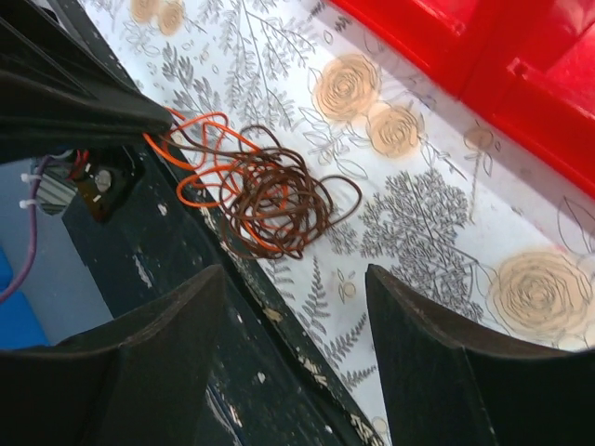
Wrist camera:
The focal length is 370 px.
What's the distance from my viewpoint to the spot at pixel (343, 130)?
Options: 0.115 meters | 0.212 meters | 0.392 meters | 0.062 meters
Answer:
0.212 meters
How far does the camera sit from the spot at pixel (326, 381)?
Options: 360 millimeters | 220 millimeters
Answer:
220 millimeters
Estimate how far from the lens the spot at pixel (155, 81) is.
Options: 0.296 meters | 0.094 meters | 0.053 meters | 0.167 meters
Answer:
0.296 meters
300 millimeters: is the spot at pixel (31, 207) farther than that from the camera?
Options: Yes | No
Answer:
Yes
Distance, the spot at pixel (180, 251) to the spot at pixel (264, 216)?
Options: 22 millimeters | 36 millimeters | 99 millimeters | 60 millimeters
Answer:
99 millimeters
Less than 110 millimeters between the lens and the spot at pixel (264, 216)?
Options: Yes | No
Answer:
No
